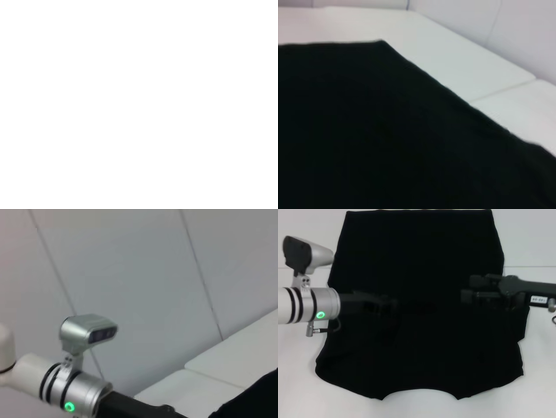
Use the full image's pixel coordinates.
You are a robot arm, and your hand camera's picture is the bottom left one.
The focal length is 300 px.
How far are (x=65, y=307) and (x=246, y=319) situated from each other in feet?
1.932

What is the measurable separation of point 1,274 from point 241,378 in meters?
0.630

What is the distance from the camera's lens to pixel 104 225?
82.5 cm

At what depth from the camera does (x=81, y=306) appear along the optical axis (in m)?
0.837

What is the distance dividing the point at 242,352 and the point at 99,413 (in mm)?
511

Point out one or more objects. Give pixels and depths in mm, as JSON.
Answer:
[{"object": "pale panelled wall", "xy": [148, 271], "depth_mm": 883}]

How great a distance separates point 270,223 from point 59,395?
878 millimetres

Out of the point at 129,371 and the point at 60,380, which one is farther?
the point at 129,371

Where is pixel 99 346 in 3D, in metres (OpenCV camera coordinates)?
(-0.112, 0.094, 0.867)

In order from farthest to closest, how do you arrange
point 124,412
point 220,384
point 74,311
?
point 74,311 > point 220,384 > point 124,412

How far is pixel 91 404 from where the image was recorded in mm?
440

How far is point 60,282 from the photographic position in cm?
81.0

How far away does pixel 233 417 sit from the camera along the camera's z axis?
574 mm

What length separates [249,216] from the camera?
3.178 ft

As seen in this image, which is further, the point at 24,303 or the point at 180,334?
the point at 180,334

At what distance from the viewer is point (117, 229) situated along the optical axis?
2.749ft

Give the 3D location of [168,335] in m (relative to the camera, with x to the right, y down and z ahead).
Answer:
(0.089, 0.067, 0.928)

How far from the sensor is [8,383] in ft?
1.595
